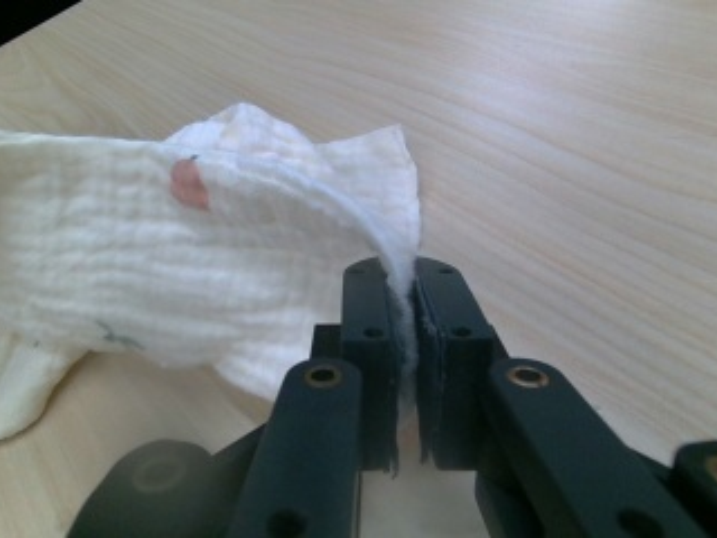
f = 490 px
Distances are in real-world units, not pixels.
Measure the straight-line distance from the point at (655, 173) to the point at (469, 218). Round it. roughly 7 cm
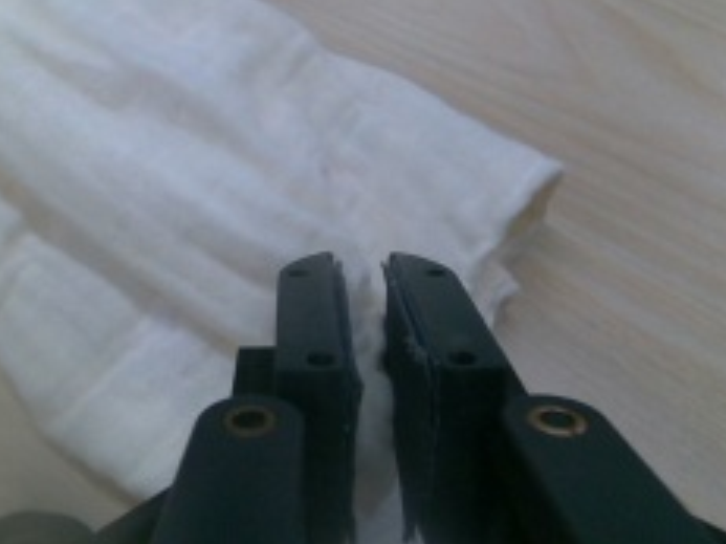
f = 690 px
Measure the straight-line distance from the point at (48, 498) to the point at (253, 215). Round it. roughly 6 cm
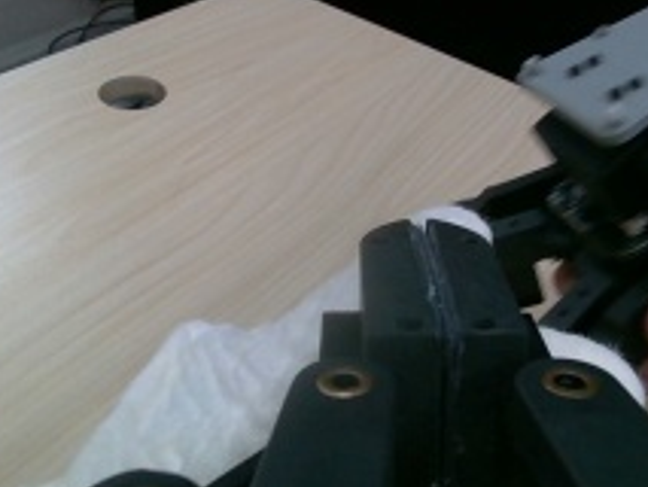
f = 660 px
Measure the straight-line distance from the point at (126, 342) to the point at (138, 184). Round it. roughly 13 cm
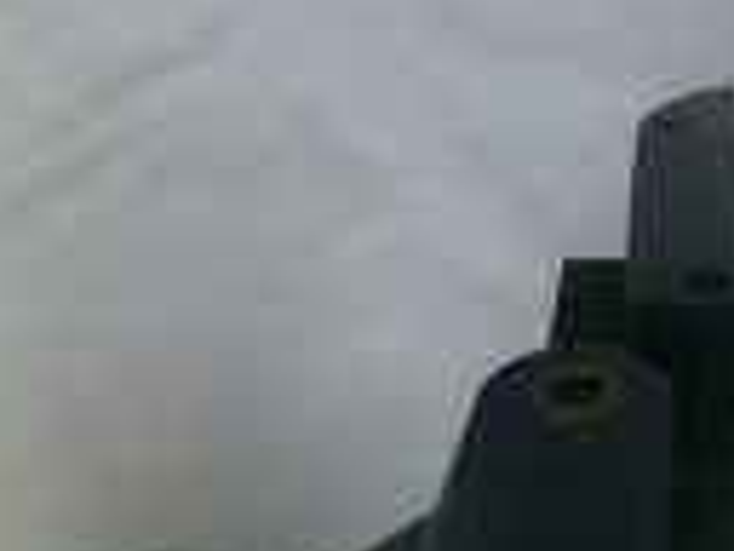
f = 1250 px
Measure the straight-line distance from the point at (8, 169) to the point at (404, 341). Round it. roughly 5 cm
